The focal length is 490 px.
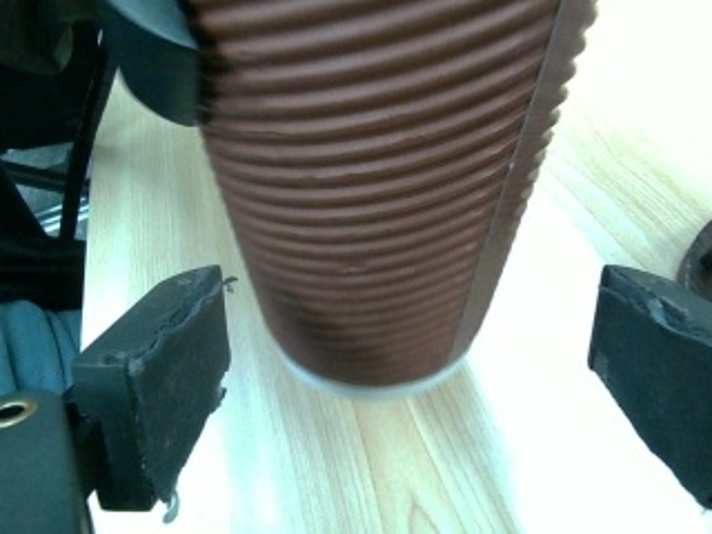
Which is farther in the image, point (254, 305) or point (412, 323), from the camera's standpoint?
point (254, 305)

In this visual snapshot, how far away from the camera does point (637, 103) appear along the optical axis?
0.245 metres

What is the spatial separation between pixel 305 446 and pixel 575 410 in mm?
100

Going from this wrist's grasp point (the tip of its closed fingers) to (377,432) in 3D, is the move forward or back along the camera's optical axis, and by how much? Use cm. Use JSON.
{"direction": "forward", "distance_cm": 6.9}

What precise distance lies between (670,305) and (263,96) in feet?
0.234

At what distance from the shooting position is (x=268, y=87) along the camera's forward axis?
6.6cm

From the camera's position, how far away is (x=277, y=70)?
0.063m

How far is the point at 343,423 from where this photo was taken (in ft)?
0.608

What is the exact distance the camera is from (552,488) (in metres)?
0.158

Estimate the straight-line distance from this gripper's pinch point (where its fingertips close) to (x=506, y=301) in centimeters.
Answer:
10.1

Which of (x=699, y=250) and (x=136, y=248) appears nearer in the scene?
(x=699, y=250)

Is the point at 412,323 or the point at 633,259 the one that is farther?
the point at 633,259

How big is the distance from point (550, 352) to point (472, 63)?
0.484 feet

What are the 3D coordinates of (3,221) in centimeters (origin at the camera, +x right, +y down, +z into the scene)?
(-25.6, -3.3, 35.6)

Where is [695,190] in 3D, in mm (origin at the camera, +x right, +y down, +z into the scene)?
(151, -34, 209)

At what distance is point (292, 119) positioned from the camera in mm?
68

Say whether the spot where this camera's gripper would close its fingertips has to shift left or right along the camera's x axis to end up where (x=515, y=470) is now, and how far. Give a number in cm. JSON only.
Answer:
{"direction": "right", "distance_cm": 4.2}

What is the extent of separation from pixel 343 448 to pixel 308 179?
13.3 centimetres

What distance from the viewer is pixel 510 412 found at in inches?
6.87

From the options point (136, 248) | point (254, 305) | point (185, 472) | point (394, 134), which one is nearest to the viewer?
point (394, 134)

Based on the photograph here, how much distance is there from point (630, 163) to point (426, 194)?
0.638ft

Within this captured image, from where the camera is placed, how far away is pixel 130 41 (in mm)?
67

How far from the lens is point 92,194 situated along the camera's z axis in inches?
11.60

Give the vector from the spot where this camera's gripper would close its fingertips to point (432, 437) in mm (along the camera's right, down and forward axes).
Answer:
(16, 56, 64)

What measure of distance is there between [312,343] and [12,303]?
0.775 ft

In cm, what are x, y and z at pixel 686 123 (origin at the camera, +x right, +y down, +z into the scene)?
(16.2, -7.0, 23.1)

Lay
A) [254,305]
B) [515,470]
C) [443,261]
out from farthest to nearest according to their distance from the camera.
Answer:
1. [254,305]
2. [515,470]
3. [443,261]
